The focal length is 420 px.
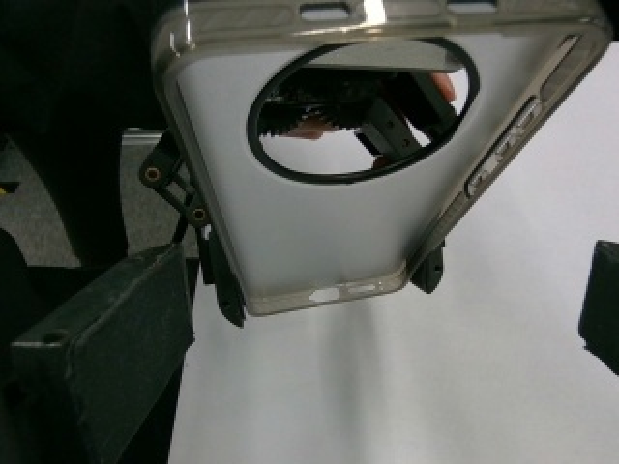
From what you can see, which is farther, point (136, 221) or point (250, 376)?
point (136, 221)

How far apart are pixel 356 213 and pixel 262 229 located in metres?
0.030

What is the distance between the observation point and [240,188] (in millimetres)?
109

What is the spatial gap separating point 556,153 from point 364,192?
32.5 cm

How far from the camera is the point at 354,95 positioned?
0.159 m

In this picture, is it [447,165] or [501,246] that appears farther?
[501,246]

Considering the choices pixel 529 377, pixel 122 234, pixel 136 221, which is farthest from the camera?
pixel 136 221

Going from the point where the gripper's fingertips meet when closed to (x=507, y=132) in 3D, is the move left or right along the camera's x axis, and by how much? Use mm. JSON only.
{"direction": "right", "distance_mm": 29}

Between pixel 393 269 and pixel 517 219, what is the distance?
175 mm

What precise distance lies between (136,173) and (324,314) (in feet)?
4.119

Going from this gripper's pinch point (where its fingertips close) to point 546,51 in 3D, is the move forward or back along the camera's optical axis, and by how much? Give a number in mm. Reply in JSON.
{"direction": "back", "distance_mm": 35}

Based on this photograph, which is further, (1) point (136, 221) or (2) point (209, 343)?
(1) point (136, 221)

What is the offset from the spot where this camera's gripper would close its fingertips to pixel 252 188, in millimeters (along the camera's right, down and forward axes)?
(-34, -18, -1)

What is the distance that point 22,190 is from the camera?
1391 millimetres

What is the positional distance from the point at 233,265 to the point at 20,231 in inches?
54.30

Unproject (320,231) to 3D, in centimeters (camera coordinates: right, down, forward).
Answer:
(0.4, 0.0, 14.1)

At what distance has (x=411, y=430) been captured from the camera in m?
0.214

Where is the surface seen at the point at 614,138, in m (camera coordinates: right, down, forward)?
(0.296, -0.091, 0.381)

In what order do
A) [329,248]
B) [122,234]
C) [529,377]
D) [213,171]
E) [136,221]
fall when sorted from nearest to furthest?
[213,171]
[329,248]
[529,377]
[122,234]
[136,221]

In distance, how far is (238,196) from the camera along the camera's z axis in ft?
0.367

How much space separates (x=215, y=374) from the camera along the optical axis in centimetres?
23.7

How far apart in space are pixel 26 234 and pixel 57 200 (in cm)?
93.6

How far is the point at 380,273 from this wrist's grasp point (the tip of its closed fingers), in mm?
81

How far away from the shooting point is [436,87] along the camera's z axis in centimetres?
15.7

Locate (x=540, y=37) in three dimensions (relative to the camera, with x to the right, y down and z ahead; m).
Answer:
(0.043, -0.036, 0.073)

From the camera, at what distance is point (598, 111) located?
412mm

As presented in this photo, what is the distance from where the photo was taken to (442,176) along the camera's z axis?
0.123 m
